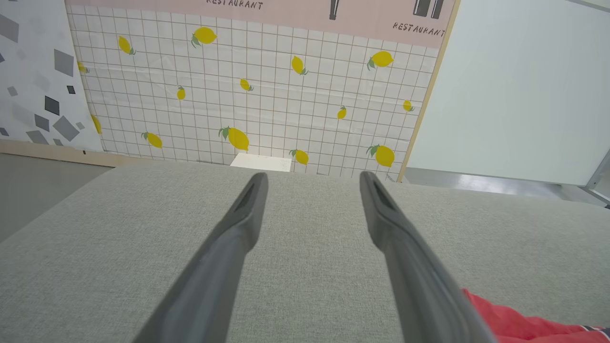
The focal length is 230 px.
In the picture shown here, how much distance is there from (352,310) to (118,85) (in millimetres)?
1054

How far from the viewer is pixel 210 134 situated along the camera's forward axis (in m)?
0.93

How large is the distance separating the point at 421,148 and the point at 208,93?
0.98 meters

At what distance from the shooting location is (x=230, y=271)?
6.9cm

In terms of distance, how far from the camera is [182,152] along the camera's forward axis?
3.173 feet

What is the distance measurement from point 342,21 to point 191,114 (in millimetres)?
636

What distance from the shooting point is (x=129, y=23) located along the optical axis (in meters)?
0.74

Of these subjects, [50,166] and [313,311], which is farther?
[50,166]

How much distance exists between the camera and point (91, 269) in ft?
0.72

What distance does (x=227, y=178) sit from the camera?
1.289 ft

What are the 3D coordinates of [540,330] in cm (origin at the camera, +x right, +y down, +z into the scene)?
(20.8, 14.8, 18.7)

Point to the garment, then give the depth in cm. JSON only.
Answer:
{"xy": [519, 326], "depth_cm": 18.8}

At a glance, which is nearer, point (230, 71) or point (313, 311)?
point (313, 311)

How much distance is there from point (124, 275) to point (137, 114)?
2.890 feet

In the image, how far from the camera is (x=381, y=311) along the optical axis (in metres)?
0.21

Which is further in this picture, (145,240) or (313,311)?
(145,240)

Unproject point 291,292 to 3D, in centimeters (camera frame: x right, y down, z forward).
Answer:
(-1.2, 12.3, 21.7)

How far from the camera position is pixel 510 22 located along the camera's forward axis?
87.9 centimetres
